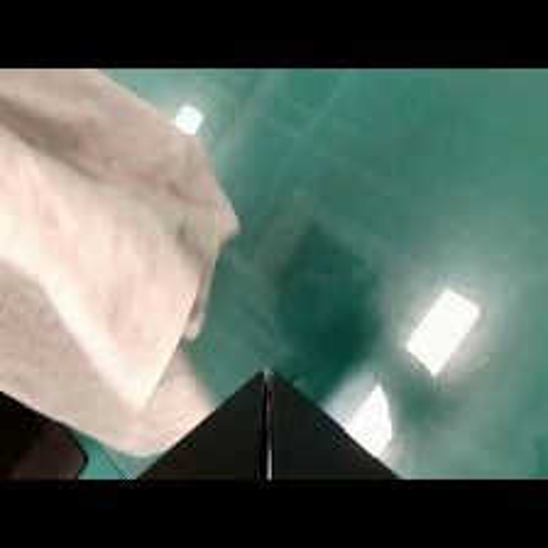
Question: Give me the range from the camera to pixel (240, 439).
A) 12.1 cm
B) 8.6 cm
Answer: A)

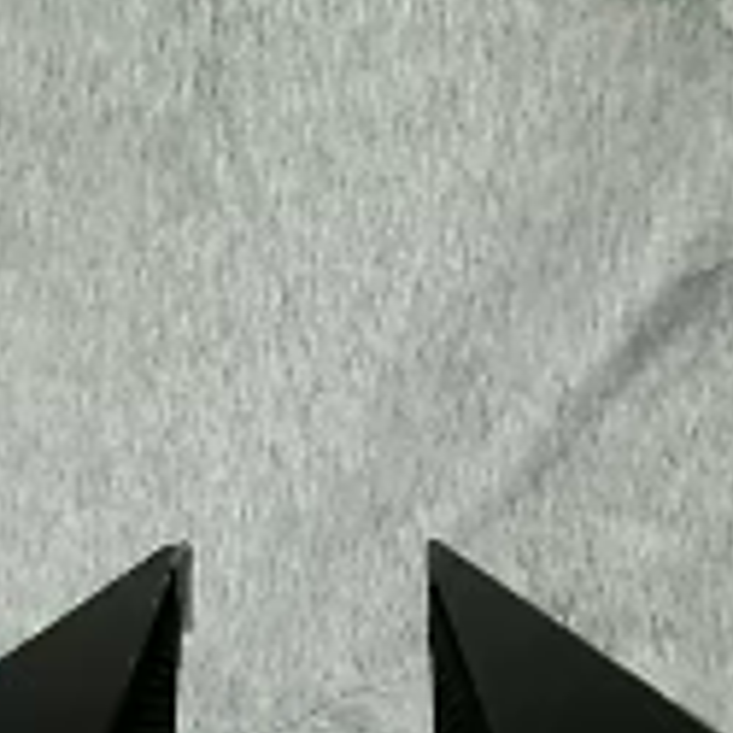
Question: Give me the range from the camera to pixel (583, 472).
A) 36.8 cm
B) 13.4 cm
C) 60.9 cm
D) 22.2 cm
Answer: A)

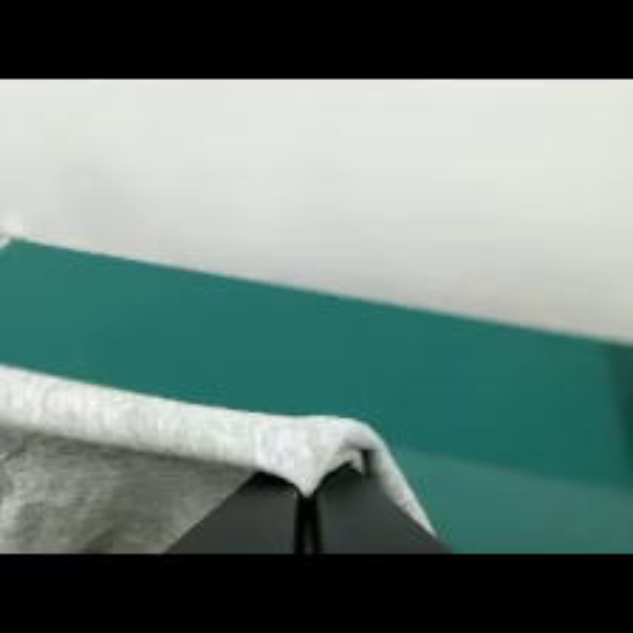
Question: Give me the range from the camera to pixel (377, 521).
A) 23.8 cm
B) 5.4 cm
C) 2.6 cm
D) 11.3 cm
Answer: D)

